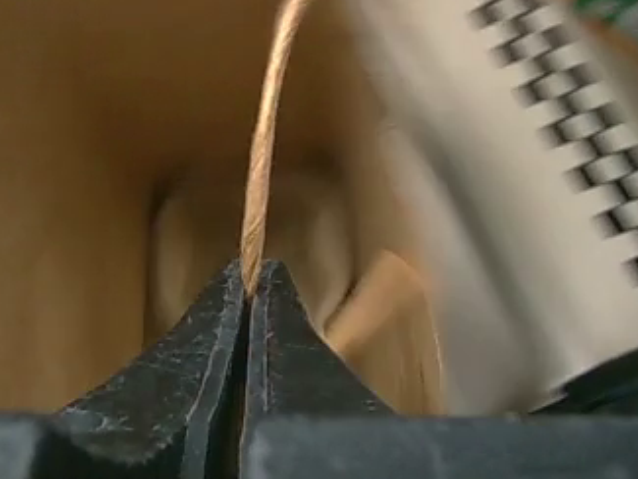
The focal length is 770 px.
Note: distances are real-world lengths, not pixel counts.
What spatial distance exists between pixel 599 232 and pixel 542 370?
0.067m

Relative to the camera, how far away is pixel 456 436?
0.111 feet

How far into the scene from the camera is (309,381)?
0.089 m

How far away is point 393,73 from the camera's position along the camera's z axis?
0.381m

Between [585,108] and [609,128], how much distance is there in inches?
0.56

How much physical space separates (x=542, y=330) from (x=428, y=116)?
11.1cm

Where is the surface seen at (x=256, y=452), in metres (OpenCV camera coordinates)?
(-0.003, 0.009, 0.033)

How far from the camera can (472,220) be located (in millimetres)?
356

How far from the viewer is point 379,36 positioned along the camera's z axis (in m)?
0.383

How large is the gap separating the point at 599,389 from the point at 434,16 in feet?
0.635

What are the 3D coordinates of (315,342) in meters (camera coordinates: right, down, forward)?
(-0.001, 0.013, 0.103)

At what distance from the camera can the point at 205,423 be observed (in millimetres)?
76

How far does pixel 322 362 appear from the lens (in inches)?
3.75

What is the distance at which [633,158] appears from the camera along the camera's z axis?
36.4 cm

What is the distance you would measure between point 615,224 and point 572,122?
5.4 centimetres

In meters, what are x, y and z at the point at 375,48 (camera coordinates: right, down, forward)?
(0.028, -0.096, 0.384)

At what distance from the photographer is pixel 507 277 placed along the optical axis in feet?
1.129
